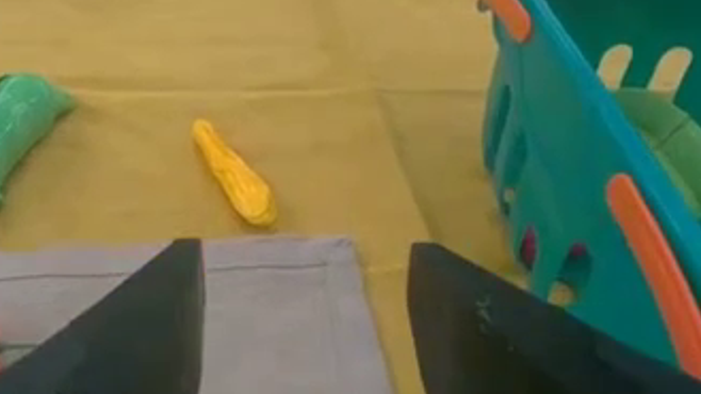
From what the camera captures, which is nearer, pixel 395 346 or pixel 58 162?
pixel 395 346

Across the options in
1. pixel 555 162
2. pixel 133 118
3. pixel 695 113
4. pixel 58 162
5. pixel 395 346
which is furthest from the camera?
pixel 695 113

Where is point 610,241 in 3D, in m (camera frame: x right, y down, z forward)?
(0.070, 0.012, 0.205)

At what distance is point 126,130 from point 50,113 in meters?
0.04

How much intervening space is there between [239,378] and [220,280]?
0.04m

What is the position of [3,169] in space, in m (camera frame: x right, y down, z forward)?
(-0.139, -0.011, 0.261)

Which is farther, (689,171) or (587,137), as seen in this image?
(689,171)

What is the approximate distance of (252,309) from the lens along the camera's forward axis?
0.25m

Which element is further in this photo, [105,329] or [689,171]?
[689,171]

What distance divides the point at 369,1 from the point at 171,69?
13.5 cm

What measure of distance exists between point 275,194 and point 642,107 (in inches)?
6.14

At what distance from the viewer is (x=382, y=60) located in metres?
0.37

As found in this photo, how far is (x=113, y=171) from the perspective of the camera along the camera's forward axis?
288mm

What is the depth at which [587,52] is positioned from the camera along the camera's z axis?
0.32 metres

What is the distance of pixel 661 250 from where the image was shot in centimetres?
17.0

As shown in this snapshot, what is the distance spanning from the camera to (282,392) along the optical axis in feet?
0.77

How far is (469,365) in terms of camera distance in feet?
0.29

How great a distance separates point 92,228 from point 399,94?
168 millimetres

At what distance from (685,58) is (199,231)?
273mm

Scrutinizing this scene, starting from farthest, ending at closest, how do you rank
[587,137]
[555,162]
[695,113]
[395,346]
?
[695,113] → [395,346] → [555,162] → [587,137]

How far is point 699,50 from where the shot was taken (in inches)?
12.86

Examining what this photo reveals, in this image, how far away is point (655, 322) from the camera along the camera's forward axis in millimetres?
195

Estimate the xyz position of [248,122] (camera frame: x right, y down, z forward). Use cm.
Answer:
(-4.9, -3.5, 32.3)
